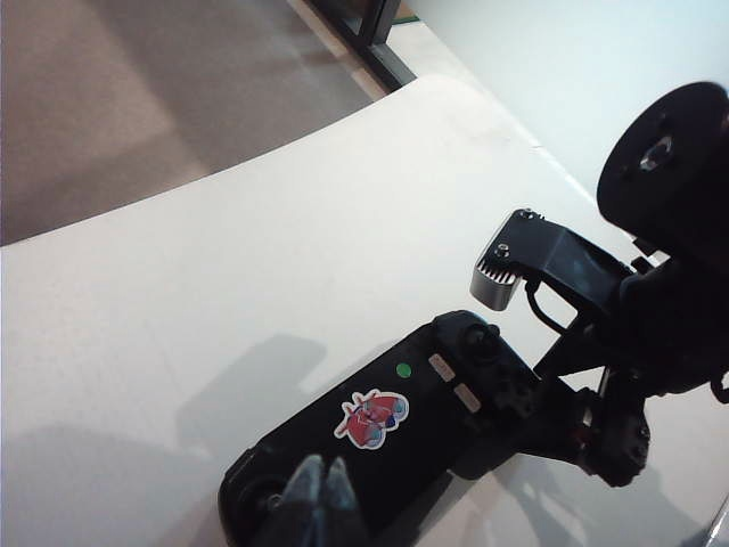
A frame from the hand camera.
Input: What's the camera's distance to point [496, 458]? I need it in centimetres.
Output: 34.9 centimetres
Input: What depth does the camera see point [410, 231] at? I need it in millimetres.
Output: 442 millimetres
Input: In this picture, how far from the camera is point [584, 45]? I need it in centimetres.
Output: 117.5 centimetres
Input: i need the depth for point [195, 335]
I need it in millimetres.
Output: 337 millimetres
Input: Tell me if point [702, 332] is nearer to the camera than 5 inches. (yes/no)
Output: No
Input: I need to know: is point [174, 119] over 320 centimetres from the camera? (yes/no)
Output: No
